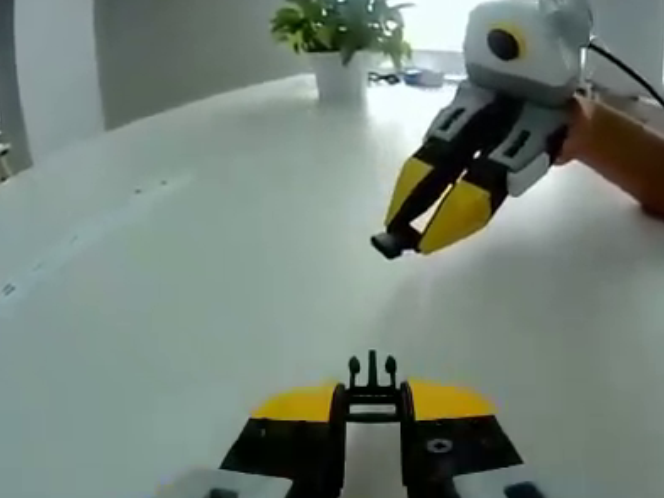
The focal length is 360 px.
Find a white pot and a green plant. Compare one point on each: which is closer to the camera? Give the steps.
White pot: at (340, 83), depth ≈ 84.3 cm
Green plant: at (348, 19), depth ≈ 75.7 cm
Comparison: 75.7 < 84.3
Closer to the camera: green plant
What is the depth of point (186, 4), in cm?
203.8
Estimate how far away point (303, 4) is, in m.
0.783
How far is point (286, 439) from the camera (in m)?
0.071
